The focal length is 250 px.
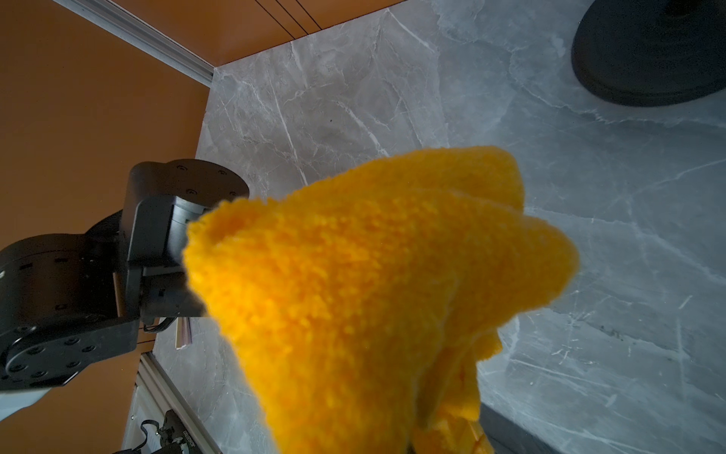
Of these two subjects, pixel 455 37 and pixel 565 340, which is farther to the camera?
pixel 455 37

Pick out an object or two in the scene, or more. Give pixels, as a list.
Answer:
- orange cloth (373,294)

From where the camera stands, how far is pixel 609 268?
20.3 centimetres

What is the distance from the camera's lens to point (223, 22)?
0.509 metres

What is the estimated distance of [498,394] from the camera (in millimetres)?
232

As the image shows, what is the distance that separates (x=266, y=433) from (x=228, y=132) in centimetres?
54.7

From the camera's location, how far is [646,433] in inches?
7.14

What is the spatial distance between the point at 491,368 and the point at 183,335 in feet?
1.953

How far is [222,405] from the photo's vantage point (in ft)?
1.518

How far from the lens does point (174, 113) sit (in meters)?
0.660

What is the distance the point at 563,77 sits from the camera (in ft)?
0.777

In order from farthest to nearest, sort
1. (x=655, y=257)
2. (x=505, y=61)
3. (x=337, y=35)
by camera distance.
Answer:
(x=337, y=35), (x=505, y=61), (x=655, y=257)

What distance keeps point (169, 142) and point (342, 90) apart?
1.743ft

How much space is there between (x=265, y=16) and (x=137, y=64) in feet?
1.193

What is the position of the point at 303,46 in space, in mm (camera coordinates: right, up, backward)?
(-96, 300, -467)

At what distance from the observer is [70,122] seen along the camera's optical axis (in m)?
0.522

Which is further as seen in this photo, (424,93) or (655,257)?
(424,93)

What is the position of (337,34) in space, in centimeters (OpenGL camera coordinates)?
(-2.9, 28.6, -41.8)
